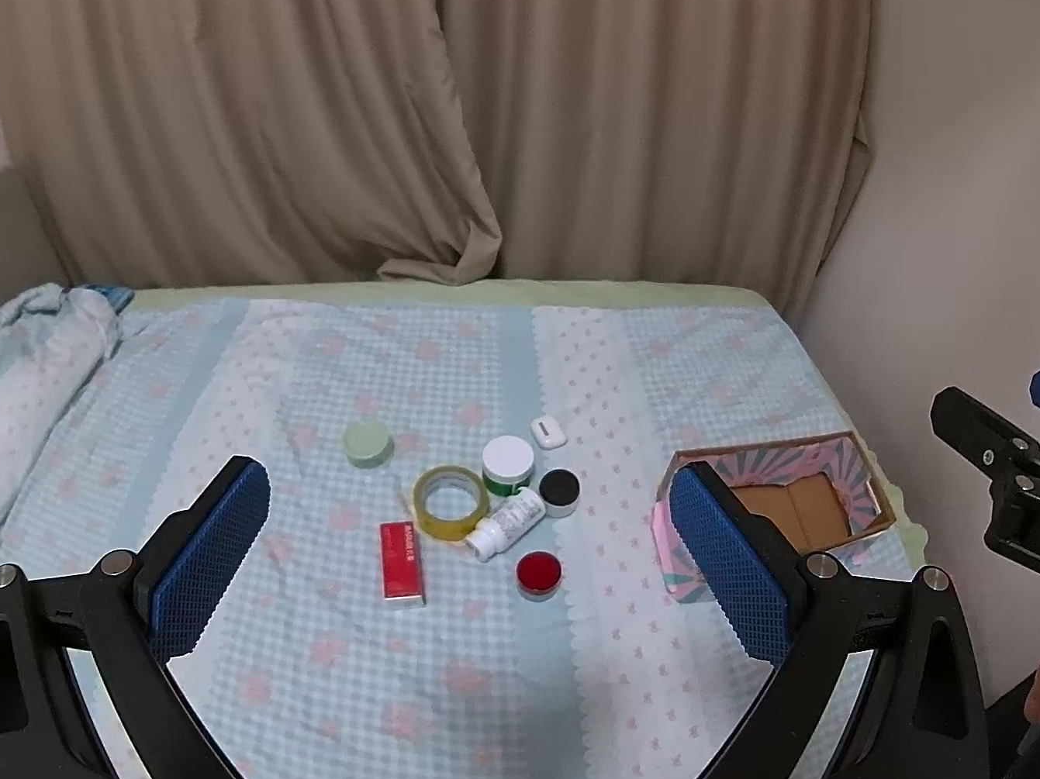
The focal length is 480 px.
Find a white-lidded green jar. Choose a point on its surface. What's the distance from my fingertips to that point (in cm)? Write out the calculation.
Where the fingertips would meet: pixel (469, 459), depth ≈ 13.1 cm
White-lidded green jar: pixel (509, 463), depth ≈ 67.2 cm
Ahead = object depth - fingertip depth = 67.2 - 13.1 = 54.1 cm
Right of the fingertips ≈ 5.5 cm
Down from the fingertips ≈ 15.2 cm
Total distance = √(ahead² + right² + down²) = √(54.1² + 5.5² + 15.2²) = 56.5 cm
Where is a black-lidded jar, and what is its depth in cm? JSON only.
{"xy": [559, 491], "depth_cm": 65.4}
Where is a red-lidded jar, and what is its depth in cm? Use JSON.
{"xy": [540, 574], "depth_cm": 54.7}
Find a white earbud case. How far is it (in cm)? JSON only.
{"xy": [547, 431], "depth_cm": 78.6}
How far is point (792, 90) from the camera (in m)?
0.730
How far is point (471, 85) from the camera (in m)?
0.807
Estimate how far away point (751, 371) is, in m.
0.862
